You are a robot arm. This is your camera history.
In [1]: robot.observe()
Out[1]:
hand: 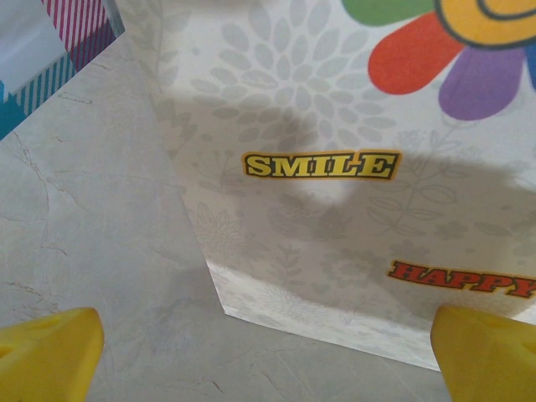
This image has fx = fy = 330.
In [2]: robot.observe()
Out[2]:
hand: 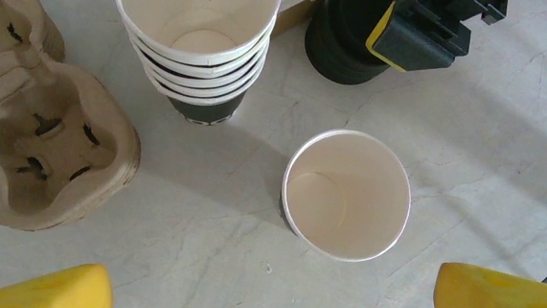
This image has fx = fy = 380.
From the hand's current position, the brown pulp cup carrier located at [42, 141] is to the left.
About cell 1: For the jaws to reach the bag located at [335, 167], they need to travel 1.4cm right, 4.9cm up and 0.4cm back.
